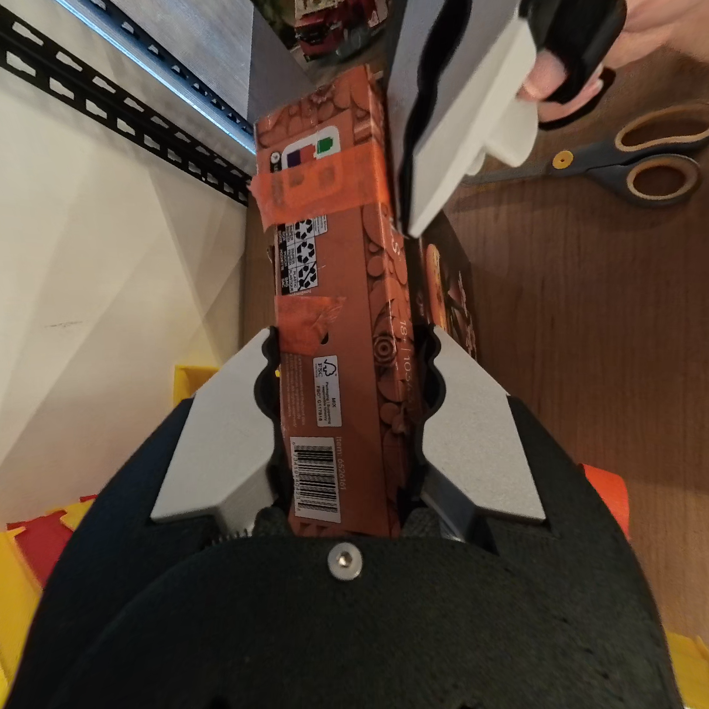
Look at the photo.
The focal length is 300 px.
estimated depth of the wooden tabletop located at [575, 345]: 293 mm.
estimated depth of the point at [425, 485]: 72 mm.
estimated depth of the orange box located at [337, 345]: 120 mm.
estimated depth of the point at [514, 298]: 321 mm.
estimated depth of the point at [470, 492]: 64 mm.
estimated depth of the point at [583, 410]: 288 mm.
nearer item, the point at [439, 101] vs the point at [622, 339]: The point at [439, 101].
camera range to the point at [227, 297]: 530 mm.
